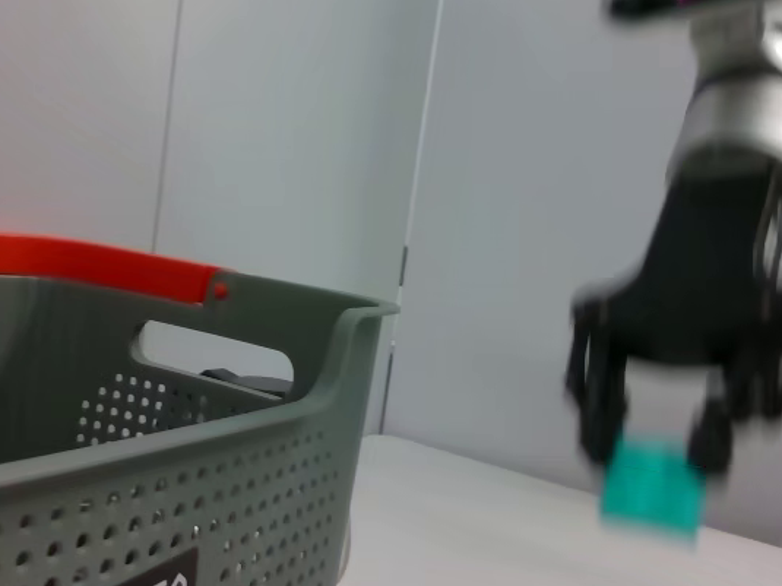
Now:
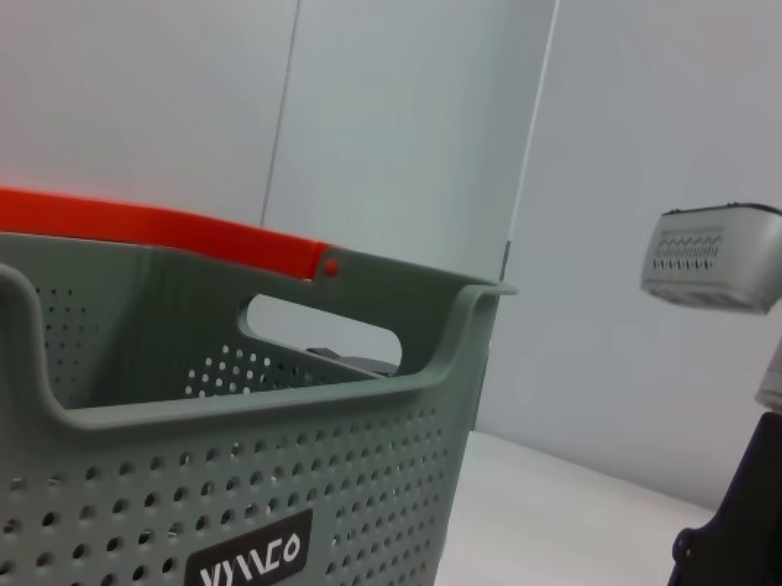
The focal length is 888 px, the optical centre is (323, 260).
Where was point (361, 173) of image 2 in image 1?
[254, 189]
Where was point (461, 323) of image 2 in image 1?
[342, 348]
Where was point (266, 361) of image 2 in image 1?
[161, 388]
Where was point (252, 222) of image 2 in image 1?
[141, 246]
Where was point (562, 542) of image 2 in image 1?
[463, 542]
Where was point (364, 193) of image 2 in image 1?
[258, 209]
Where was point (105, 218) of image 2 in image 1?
out of view
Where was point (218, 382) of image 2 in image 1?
[113, 411]
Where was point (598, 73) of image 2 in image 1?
[482, 82]
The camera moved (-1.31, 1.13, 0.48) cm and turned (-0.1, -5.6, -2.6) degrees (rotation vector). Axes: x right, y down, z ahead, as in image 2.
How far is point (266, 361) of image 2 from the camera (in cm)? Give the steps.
In image 1: (161, 388)
Lens distortion: small
Corrected for the turn = (161, 388) rotated by (0.1, 5.6, 2.6) degrees = (244, 379)
Shift in x = 244 - 266 = -22 px
Pixels from centre = 244 - 323 = -79 px
Depth = (focal length · move right - pixels from centre · move ahead) / shift = (888 · (-1.31) - (-79) · 0.48) / (-22) = (-1163.28 - (-37.92)) / (-22) = -1125.36 / (-22) = 51.2 cm
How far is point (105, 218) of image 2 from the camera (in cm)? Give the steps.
In image 1: out of view, so can't triangulate
Estimated depth ≈ 52.0 cm
